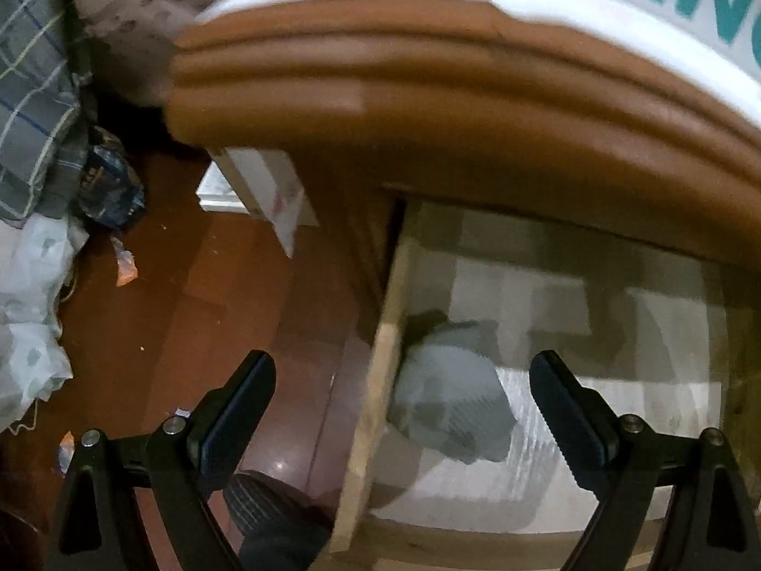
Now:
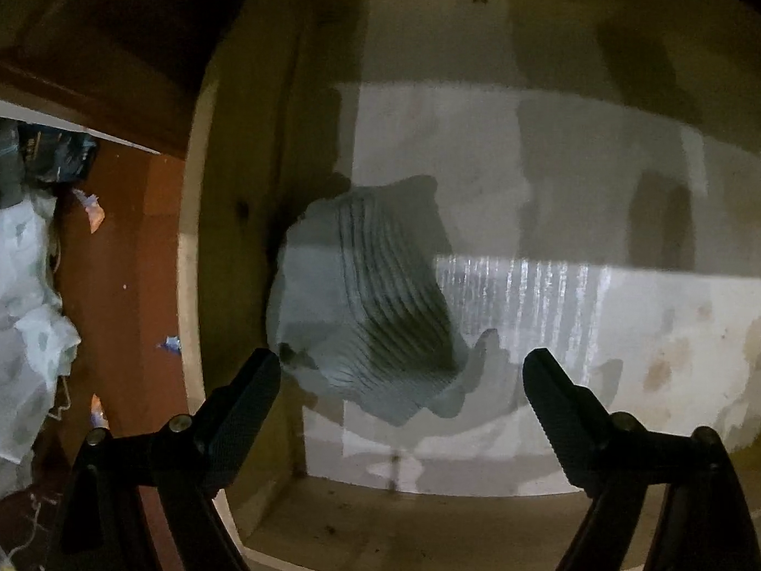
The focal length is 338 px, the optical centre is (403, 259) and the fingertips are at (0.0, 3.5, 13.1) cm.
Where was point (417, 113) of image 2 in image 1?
[490, 283]
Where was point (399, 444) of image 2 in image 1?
[457, 489]
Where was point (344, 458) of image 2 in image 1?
[415, 501]
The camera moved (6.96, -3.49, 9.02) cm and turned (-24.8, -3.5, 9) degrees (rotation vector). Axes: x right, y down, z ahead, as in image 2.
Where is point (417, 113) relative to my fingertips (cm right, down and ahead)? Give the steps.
Match in image 1: (490, 283)
Lens distortion: small
With the camera's turn undone = (490, 283) rotated by (24.8, 3.5, -9) degrees = (511, 113)
Shift in x = 511 − 417 = 94 px
Pixels from centre = 511 − 403 = 108 px
Depth = (focal length × move right − pixels from centre × move ahead) / shift = (338 × 6.96 − 108 × 9.02) / 94 = (2352.48 − 974.16) / 94 = 1378.32 / 94 = 14.7 cm
Right of the camera ≈ 0.7 cm
Down from the camera ≈ -6.8 cm
Offset = (right, down, depth) − fingertips = (0.7, -6.8, 14.7) − (0.0, 3.5, 13.1) = (0.7, -10.3, 1.6) cm
Between the fingers? no
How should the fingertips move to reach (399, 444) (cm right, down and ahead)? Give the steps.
Match in image 1: (457, 489)
Lens distortion: too large to triangulate
Estimated depth ≈ 14.7 cm
Right of the camera ≈ -0.2 cm
Down from the camera ≈ 8.9 cm
Offset = (right, down, depth) − fingertips = (-0.2, 8.9, 14.7) − (0.0, 3.5, 13.1) = (-0.2, 5.4, 1.6) cm
Between the fingers? no
